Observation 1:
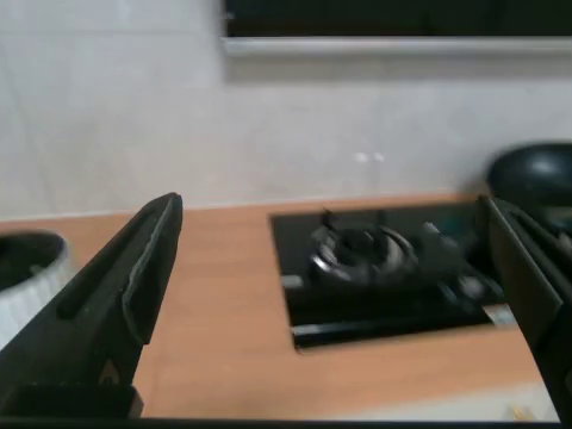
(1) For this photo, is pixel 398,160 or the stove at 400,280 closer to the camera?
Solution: stove at 400,280
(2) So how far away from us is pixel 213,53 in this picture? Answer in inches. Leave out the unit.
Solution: 31.5
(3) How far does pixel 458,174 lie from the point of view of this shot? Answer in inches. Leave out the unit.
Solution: 40.8
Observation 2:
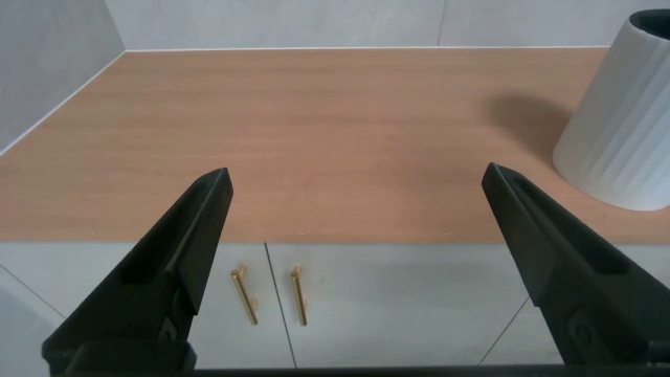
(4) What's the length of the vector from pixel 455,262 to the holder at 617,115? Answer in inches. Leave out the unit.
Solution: 10.3
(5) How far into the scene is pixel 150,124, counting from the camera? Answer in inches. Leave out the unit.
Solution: 23.6
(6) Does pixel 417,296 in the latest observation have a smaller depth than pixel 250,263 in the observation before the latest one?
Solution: yes
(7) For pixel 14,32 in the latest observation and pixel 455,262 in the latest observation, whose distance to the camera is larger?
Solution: pixel 14,32 in the latest observation
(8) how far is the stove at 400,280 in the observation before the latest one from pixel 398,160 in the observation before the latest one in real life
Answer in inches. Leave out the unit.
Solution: 15.3
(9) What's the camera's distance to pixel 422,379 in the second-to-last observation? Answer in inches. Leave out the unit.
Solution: 21.1
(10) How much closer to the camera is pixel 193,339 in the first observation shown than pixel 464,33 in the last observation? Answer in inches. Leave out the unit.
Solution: 9.2
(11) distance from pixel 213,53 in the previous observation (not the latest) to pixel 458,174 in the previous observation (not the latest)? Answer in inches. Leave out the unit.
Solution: 27.3
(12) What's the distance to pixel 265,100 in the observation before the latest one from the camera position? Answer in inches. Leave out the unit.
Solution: 34.0
